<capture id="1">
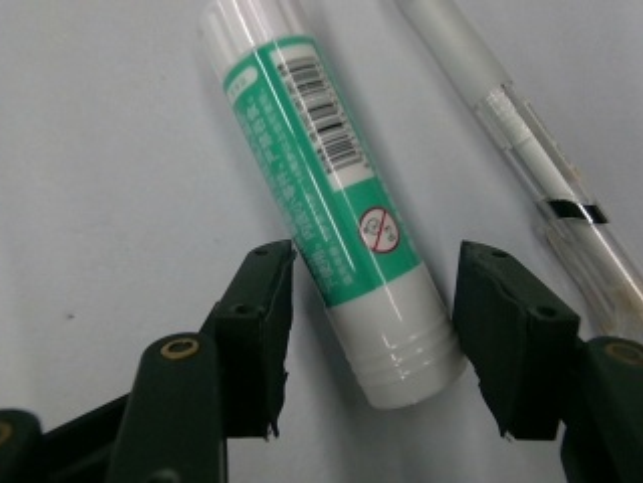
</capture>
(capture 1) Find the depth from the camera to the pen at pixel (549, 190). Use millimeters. 105 millimetres
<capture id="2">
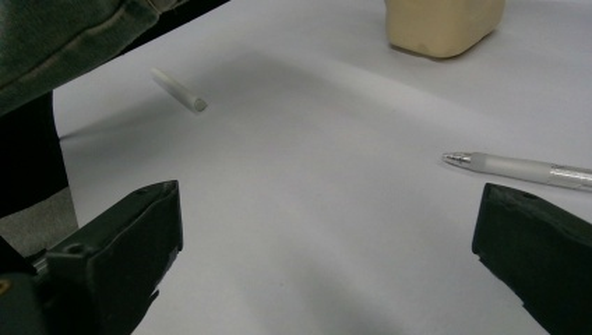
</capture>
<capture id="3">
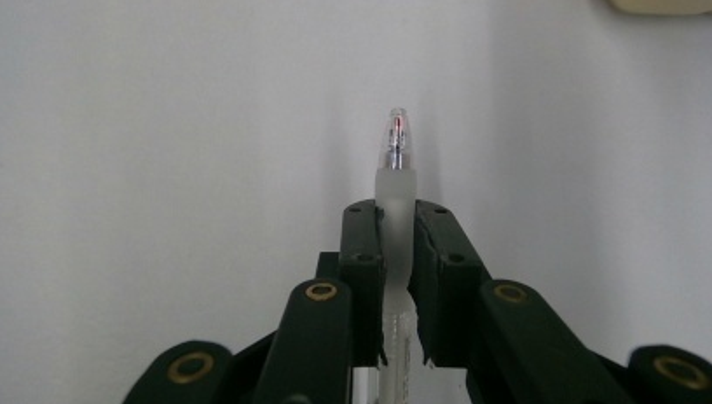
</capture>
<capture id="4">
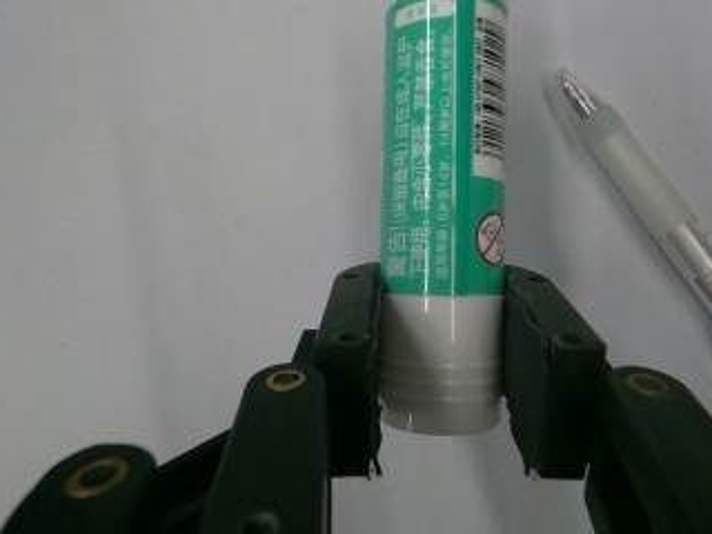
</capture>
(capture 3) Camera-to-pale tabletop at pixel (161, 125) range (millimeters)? 137 millimetres
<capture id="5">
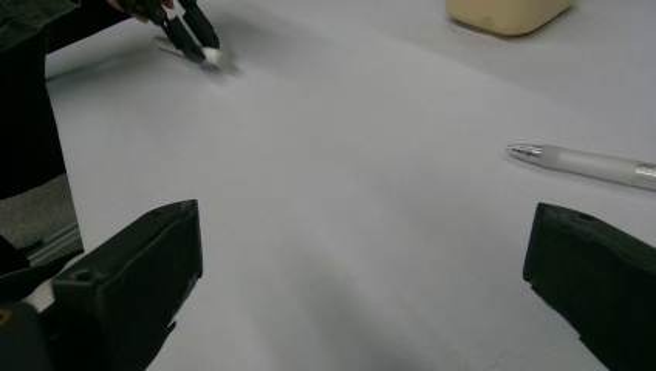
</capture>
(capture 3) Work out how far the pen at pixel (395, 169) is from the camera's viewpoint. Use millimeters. 91 millimetres
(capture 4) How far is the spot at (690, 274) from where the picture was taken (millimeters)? 124 millimetres
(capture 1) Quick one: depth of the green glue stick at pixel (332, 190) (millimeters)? 91 millimetres
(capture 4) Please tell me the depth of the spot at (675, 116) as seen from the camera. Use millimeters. 127 millimetres
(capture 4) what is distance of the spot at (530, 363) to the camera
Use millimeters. 78 millimetres
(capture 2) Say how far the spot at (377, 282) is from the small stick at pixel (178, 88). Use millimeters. 303 millimetres
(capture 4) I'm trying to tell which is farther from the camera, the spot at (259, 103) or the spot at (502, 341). The spot at (259, 103)
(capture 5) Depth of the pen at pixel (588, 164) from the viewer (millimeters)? 161 millimetres
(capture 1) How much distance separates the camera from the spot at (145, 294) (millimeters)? 112 millimetres
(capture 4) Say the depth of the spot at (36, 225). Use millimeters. 163 millimetres
